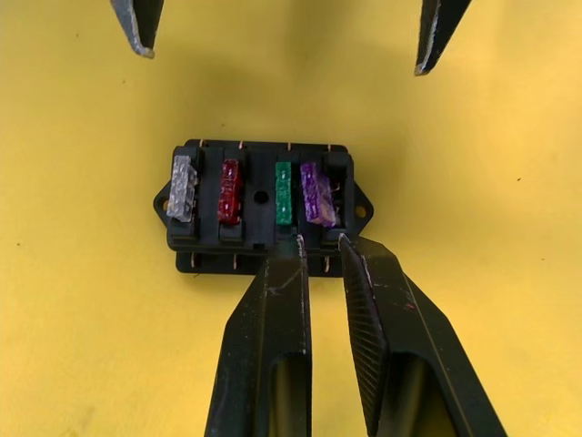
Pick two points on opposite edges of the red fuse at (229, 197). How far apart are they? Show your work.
Physical size ≈ 2.3 cm
Endpoints: (228, 224), (232, 159)
Size in the image = √((232 - 228)² + (224 - 159)²) = 65 px
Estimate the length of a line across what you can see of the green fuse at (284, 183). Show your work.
Physical size ≈ 2.2 cm
Endpoints: (284, 162), (284, 224)
Size in the image = 224 - 162 = 62 px
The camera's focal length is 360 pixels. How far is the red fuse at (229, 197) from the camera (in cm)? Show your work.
Depth = focal length · physical size / size in the image = 360 · 2.3 / 65 = 12.7 cm
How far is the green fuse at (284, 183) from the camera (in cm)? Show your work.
Depth = focal length · physical size / size in the image = 360 · 2.2 / 62 = 12.8 cm
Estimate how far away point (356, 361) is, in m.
0.078
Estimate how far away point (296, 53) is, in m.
0.150
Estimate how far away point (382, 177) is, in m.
0.142
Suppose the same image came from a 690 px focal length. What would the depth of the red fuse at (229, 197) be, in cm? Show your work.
Depth = focal length · physical size / size in the image = 690 · 2.3 / 65 = 24.4 cm
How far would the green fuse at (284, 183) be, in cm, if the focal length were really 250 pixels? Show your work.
Depth = focal length · physical size / size in the image = 250 · 2.2 / 62 = 8.9 cm
